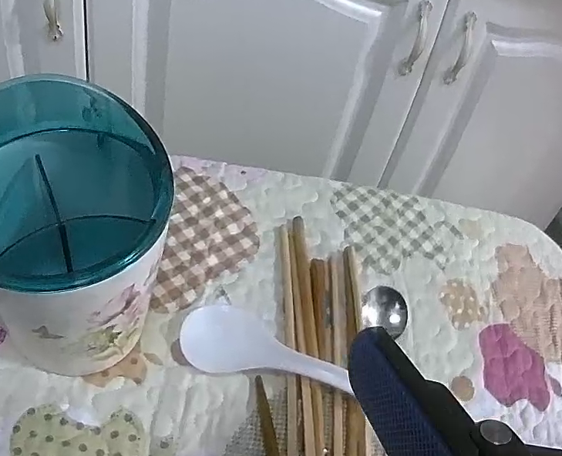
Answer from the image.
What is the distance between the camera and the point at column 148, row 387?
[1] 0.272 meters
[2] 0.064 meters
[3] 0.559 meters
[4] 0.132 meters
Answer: 1
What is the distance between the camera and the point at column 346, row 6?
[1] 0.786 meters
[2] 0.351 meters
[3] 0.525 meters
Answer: 3
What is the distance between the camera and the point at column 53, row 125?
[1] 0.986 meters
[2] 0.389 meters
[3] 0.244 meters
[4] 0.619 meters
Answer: 3
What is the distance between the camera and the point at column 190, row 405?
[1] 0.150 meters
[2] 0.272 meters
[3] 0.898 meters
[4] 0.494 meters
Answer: 2
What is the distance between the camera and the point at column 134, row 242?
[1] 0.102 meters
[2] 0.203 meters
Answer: 2
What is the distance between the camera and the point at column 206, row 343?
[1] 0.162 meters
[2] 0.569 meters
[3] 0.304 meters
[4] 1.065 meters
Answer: 3
